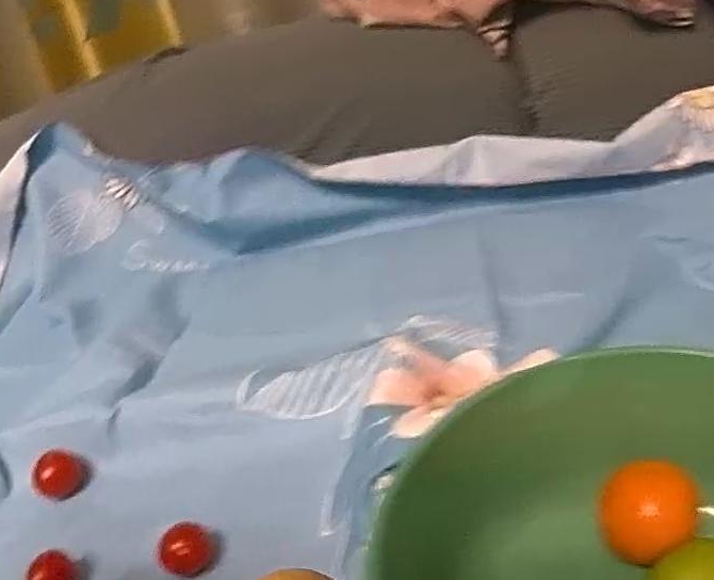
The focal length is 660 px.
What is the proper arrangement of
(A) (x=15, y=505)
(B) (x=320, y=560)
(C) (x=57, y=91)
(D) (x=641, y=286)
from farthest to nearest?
(C) (x=57, y=91) → (D) (x=641, y=286) → (A) (x=15, y=505) → (B) (x=320, y=560)

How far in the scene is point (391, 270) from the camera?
53.1 centimetres

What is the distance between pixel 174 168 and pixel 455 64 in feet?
0.942

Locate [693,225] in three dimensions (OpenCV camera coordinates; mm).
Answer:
(253, -61, 454)

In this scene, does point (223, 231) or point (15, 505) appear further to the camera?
point (223, 231)

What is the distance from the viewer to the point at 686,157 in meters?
0.537

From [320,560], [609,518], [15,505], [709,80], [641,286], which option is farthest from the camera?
[709,80]

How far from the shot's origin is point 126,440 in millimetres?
379

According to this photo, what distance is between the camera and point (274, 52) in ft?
2.162

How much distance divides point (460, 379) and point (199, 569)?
17.6 cm

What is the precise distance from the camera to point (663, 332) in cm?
38.8

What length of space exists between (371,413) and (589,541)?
0.414 feet

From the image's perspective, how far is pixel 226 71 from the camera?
25.79 inches

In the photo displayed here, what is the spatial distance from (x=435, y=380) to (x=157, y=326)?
24.6 centimetres

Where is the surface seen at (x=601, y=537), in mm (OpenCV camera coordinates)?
(109, 102, 258)

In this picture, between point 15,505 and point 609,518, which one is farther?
point 15,505

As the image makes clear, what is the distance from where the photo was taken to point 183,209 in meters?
0.601

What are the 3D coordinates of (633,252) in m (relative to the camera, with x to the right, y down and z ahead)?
(0.189, -0.034, 0.427)

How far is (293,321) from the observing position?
0.487 metres

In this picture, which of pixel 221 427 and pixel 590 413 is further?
pixel 221 427

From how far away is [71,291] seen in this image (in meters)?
0.599

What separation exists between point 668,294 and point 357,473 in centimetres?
25.9

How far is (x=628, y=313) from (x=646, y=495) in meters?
0.182
